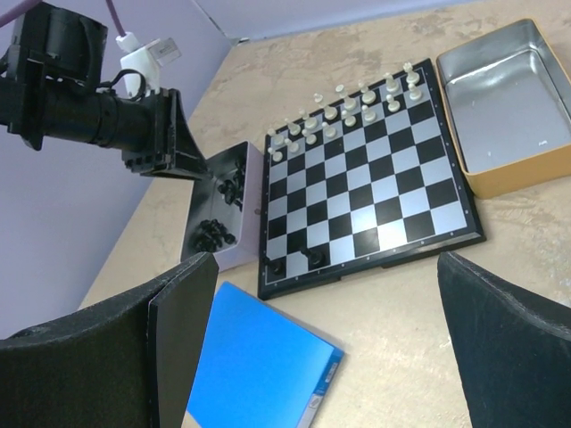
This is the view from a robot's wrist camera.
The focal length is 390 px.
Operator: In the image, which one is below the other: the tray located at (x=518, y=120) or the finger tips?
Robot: The finger tips.
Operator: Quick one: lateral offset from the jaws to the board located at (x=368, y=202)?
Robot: 4.8 cm right.
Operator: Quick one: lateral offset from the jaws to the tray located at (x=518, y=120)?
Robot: 21.3 cm right.
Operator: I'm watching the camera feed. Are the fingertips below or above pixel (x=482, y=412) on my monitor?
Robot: Above.
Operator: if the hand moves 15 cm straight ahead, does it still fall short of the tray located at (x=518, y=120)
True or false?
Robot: True.
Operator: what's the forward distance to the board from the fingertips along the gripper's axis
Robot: 22.8 cm.
